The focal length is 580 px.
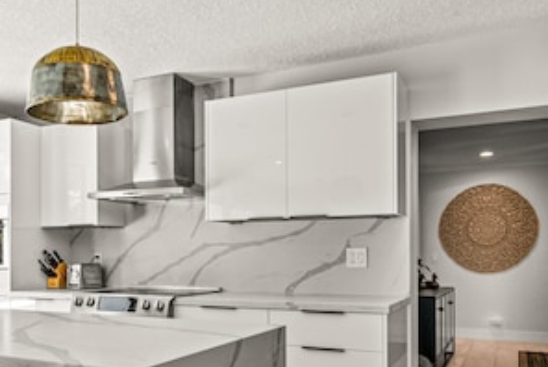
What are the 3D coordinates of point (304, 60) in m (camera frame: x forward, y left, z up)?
(3.78, -0.17, 0.75)

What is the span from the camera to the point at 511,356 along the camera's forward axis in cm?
615

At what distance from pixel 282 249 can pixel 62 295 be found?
150 centimetres

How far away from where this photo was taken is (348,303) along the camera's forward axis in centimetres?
299

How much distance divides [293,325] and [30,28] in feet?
6.91

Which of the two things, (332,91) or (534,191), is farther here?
(534,191)

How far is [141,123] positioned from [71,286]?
1.37 m

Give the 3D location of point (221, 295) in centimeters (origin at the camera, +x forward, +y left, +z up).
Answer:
(357, 33, -70)

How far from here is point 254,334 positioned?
1.72m

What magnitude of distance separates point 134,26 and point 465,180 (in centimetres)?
553

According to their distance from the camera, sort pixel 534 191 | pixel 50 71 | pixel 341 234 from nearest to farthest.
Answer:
pixel 50 71 < pixel 341 234 < pixel 534 191

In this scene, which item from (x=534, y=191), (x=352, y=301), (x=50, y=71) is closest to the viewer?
(x=50, y=71)

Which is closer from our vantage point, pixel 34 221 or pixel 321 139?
pixel 321 139

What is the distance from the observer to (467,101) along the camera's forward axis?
3539 mm

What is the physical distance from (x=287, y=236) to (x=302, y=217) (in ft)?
1.26

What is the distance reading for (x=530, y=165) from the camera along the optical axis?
24.2 ft

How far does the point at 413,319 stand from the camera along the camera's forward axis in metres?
3.55

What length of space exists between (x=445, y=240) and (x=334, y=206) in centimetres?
472

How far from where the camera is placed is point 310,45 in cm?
354

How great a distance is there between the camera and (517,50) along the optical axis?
345 cm

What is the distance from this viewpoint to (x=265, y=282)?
151 inches

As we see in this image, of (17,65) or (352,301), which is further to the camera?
(17,65)

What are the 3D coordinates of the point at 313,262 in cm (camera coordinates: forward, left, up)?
(373, -25, -51)
